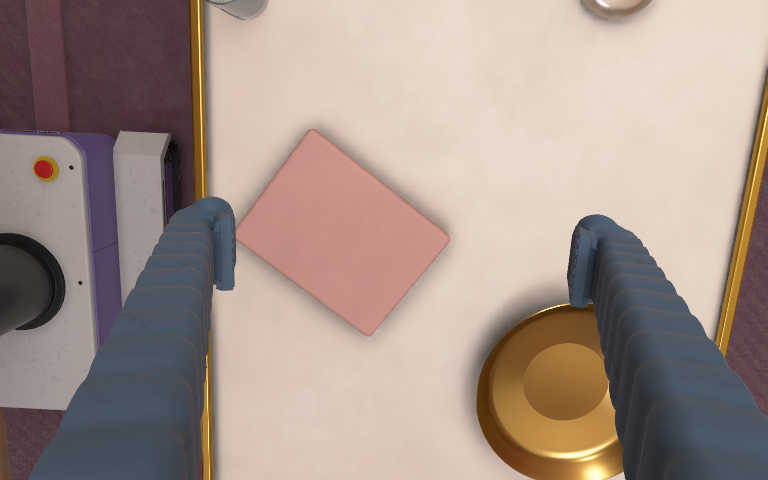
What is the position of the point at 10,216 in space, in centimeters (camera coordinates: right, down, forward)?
(-71.4, -4.5, 98.6)

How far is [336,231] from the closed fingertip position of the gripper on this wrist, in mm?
454

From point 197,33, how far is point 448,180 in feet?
1.337

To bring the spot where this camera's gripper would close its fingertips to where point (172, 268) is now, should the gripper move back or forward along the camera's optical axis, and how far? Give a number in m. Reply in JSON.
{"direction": "back", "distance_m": 0.119}

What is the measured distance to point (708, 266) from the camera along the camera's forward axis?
78.5cm

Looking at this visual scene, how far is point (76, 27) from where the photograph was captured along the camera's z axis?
3.737ft

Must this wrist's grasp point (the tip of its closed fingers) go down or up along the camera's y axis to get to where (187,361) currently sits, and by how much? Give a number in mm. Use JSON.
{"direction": "down", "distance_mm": 25}

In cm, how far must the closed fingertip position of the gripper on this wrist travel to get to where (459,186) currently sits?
47.9

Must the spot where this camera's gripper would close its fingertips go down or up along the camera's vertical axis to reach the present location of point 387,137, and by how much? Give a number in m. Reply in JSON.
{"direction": "up", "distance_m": 0.152}

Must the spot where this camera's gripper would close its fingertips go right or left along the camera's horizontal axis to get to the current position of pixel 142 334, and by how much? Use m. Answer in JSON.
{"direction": "left", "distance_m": 0.071}

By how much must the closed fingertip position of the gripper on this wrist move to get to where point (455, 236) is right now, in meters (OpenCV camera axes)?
(0.098, -0.008, 0.477)

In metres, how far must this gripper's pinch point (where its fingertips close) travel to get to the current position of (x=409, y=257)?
0.455

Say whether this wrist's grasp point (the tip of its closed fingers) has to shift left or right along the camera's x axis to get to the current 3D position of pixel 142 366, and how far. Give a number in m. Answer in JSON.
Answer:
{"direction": "left", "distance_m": 0.063}

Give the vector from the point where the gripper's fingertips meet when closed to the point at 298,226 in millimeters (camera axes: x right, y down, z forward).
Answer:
(-135, -23, 446)

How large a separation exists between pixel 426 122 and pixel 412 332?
32.3cm

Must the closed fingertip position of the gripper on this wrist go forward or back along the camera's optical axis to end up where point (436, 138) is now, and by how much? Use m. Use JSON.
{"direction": "forward", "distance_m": 0.447}

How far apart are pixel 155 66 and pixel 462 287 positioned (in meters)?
0.861

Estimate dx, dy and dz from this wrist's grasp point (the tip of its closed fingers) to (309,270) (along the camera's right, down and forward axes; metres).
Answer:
(-0.121, 0.042, 0.460)

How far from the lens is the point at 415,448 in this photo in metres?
0.856

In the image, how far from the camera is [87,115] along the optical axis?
3.866 feet
